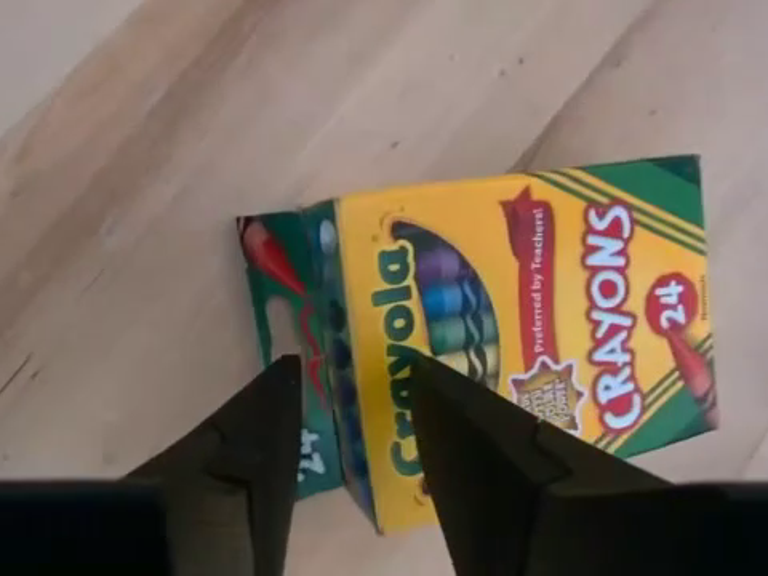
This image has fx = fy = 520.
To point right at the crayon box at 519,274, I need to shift 3.2 centimeters right and 2.3 centimeters up.
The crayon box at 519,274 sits 10.5 centimeters from the camera.
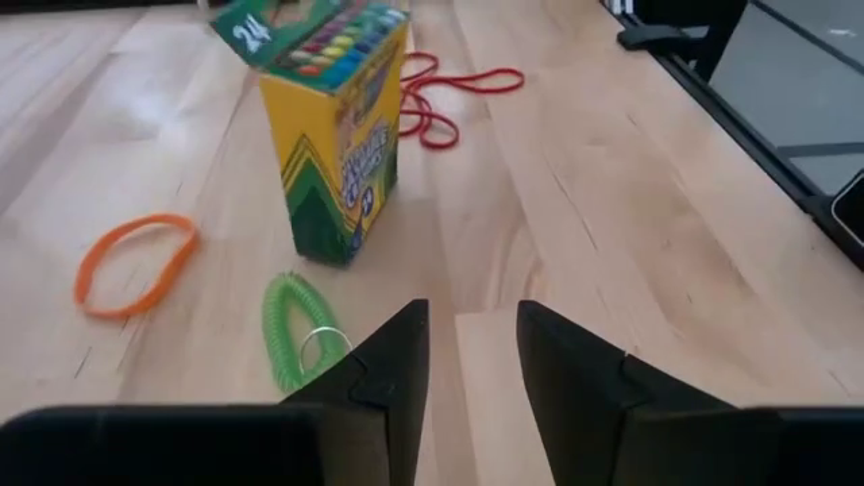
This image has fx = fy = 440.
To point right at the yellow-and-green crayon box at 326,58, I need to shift 5.0 centimeters left and 6.6 centimeters up.
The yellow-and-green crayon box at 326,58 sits 15.7 centimeters from the camera.
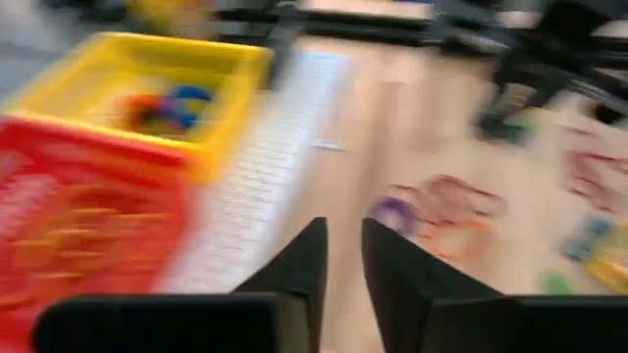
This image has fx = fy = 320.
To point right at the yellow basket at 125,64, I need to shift 18.6 centimeters left and 5.6 centimeters up.
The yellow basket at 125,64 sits 28.8 centimeters from the camera.
